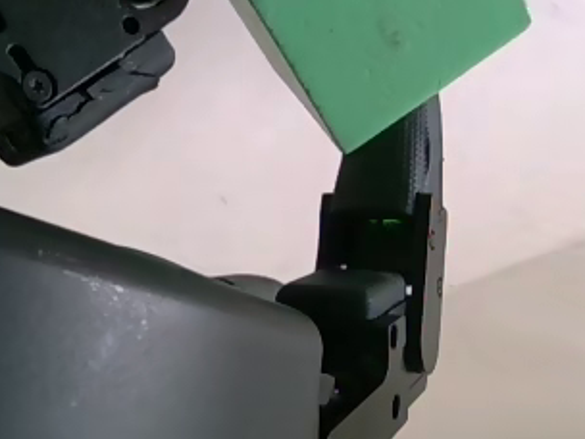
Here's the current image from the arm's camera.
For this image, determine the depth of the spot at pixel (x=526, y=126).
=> approximately 54.6cm
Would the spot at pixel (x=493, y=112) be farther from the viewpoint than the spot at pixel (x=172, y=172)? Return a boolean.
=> true
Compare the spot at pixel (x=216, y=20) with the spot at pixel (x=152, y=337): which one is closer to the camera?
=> the spot at pixel (x=152, y=337)
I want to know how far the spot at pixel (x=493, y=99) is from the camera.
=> approximately 49.6cm
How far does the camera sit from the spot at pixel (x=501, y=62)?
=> approximately 46.1cm
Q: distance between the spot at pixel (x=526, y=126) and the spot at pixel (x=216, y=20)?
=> approximately 29.2cm
